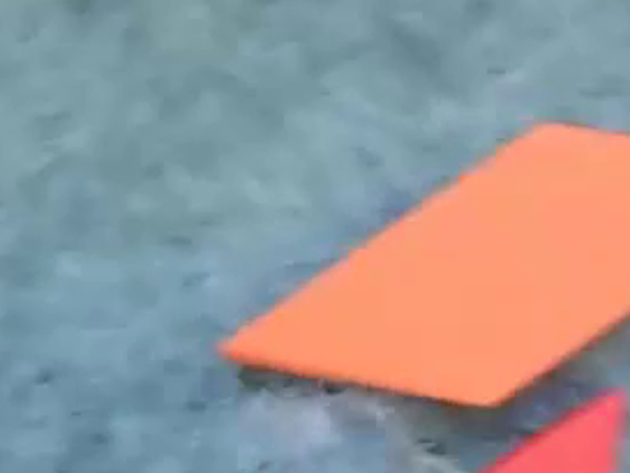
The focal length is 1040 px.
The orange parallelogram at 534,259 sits 12.2 cm from the camera.
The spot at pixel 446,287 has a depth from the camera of 12.3 cm.
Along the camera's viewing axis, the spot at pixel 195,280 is 13.7 cm out.
